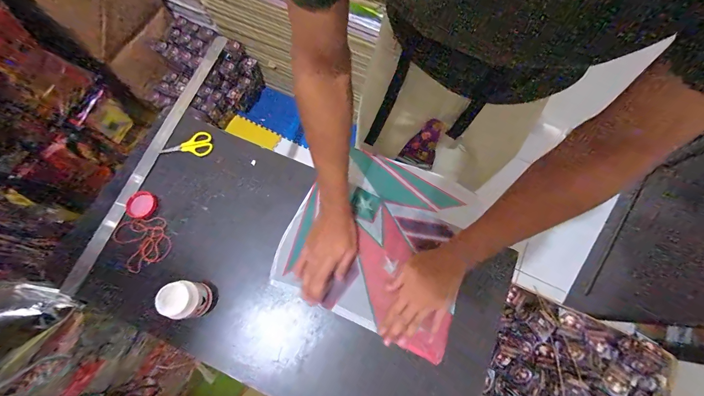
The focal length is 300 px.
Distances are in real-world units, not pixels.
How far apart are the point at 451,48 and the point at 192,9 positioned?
1318mm

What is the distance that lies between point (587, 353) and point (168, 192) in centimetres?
104.3

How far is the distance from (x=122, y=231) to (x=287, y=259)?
32.4cm

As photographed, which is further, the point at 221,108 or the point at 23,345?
the point at 221,108

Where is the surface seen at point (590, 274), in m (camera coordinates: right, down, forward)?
(0.947, 0.302, 1.208)

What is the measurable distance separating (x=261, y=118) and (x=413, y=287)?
1.243m

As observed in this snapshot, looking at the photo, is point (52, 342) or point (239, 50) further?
point (239, 50)

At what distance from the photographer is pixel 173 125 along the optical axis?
0.669 metres

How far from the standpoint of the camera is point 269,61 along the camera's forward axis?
1446mm

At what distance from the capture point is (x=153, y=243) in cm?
58.3

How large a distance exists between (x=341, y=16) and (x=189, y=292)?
456mm

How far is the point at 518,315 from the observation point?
0.822m

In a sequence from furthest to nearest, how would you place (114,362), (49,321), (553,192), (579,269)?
(579,269) > (114,362) > (49,321) > (553,192)

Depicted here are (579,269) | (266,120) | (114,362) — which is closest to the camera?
(114,362)

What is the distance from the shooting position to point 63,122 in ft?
3.425

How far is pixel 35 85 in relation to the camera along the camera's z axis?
0.903 meters

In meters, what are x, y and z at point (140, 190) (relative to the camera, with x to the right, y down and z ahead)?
(-0.422, -0.014, 0.609)

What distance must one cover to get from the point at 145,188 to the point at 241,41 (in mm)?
973

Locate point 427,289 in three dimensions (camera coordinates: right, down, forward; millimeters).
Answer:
(129, 157, 521)

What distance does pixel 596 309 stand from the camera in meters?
1.120

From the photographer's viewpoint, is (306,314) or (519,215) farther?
(306,314)

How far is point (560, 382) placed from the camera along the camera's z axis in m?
0.743

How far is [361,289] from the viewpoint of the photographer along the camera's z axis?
557mm
